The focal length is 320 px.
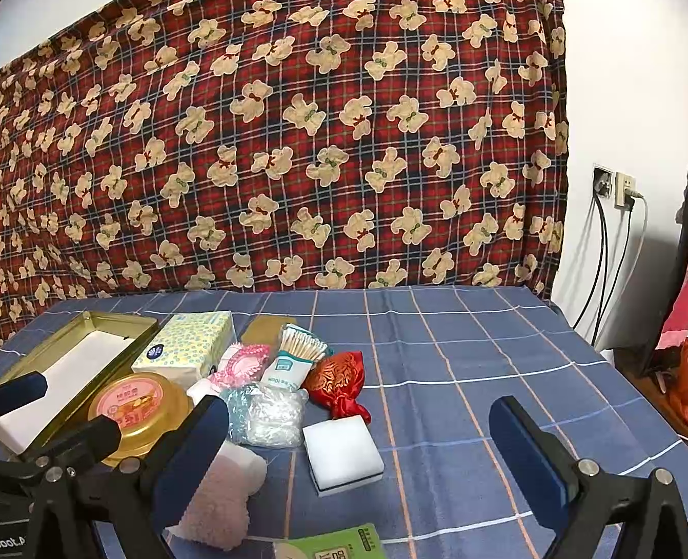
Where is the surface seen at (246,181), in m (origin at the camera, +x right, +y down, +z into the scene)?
(-0.173, -0.176, 0.525)

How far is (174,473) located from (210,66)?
61.4 centimetres

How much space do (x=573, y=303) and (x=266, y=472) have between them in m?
0.775

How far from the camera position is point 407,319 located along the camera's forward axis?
0.489m

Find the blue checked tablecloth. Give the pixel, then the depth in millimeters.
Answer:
(458, 364), 367 millimeters

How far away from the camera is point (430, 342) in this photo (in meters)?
0.424

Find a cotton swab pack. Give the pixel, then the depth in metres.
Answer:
[299,352], 0.332 metres

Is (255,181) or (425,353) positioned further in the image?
(255,181)

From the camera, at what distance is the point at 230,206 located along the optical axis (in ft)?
1.768

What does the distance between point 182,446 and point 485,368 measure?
36.8cm

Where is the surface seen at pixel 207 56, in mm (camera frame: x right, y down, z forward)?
(-258, -423, 439)

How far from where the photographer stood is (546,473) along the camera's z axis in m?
0.057

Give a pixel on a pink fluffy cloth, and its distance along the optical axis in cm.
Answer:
(222, 508), 15.3 cm

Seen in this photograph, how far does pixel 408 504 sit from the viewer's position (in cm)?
19.2

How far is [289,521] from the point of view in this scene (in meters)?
0.180

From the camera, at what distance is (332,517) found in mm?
184

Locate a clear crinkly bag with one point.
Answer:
(265, 413)

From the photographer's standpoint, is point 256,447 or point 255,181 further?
point 255,181

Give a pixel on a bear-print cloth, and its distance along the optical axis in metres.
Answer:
(278, 134), 0.500 metres

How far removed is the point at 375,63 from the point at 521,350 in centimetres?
52.9

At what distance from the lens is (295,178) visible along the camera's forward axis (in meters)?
0.532

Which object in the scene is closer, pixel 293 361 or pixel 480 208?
pixel 293 361

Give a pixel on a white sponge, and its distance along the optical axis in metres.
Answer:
(342, 446), 0.222 metres
